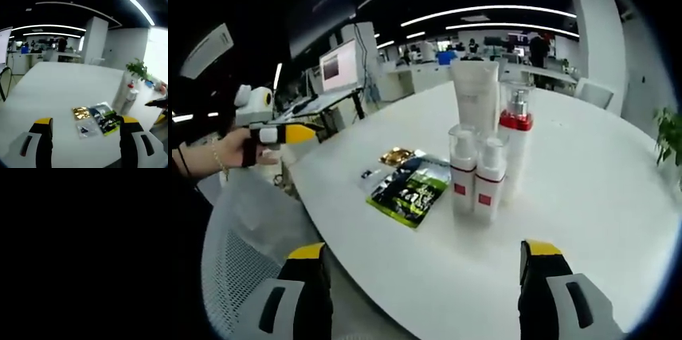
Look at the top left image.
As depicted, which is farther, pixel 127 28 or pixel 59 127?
pixel 127 28

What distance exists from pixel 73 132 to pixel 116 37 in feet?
12.485

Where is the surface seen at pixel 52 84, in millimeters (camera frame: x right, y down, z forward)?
(-199, 6, 445)

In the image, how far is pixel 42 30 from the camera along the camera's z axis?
349.2 centimetres

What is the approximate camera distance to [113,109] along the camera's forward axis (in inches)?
13.02

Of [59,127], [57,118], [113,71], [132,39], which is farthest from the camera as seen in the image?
[132,39]

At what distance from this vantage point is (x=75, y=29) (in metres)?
4.343

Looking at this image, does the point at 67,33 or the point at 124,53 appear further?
the point at 67,33

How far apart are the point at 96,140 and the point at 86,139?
3.2 cm

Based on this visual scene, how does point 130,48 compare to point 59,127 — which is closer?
point 59,127

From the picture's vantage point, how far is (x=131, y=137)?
0.165ft

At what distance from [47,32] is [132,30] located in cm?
502.6

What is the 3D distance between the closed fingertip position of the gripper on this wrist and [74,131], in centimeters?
13.6

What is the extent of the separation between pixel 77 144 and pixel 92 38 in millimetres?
3134

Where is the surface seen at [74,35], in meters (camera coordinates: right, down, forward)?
(-0.724, -3.523, 4.529)

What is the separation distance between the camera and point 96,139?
187mm

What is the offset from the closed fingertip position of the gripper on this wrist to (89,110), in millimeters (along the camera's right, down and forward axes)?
(21, 63, 182)

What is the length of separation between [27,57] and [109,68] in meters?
2.463

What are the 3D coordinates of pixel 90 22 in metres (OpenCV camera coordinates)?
(0.263, -2.619, 2.346)

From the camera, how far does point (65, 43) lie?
356.7cm

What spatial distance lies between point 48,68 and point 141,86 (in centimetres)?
116.3

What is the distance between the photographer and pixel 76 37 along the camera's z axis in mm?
4436

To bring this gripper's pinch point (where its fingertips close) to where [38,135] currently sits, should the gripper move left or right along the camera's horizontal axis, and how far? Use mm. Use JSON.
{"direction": "left", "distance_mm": 53}

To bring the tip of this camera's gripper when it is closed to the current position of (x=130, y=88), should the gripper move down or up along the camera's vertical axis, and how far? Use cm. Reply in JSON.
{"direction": "up", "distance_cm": 3.1}

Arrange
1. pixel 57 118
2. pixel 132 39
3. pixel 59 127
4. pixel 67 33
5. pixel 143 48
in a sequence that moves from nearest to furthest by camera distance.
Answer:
pixel 59 127
pixel 57 118
pixel 143 48
pixel 132 39
pixel 67 33

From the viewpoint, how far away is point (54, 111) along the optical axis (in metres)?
0.265

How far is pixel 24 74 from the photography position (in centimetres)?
200.0
